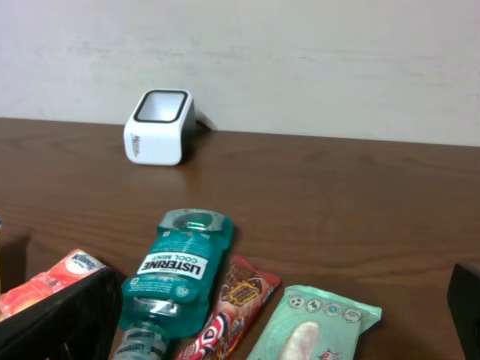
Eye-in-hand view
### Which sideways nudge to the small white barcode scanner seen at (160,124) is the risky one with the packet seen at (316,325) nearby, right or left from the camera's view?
Right

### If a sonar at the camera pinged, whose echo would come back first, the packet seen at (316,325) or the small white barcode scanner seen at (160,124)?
The packet

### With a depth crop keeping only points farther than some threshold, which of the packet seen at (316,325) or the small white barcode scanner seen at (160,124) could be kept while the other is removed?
The small white barcode scanner

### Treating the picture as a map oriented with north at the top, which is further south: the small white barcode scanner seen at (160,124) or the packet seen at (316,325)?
The packet

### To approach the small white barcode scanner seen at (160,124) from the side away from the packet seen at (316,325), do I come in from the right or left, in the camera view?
Left

